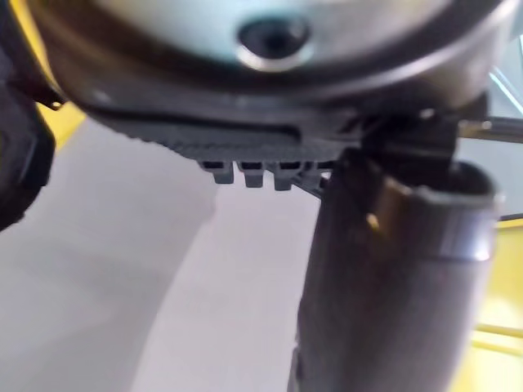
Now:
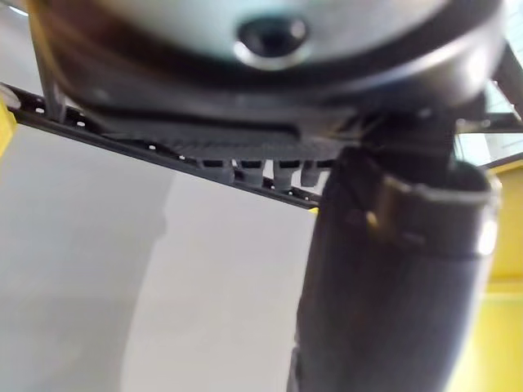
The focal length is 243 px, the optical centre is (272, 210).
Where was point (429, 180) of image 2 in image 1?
on the gripper
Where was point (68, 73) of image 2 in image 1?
on the gripper
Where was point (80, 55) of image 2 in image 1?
on the gripper
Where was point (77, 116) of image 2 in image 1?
hidden
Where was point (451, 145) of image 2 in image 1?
on the gripper
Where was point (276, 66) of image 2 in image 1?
moved
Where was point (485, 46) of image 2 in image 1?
moved
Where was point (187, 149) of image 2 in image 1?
on the gripper
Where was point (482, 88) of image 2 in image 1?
on the gripper
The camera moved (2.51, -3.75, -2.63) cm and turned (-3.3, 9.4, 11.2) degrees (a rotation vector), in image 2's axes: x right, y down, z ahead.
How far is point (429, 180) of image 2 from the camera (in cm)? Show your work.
Same point in image 1: it moves with the camera, so can't triangulate
Depth ≈ 4.3 cm
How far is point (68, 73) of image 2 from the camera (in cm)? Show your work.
Same point in image 1: it moves with the camera, so can't triangulate
Depth ≈ 5.1 cm
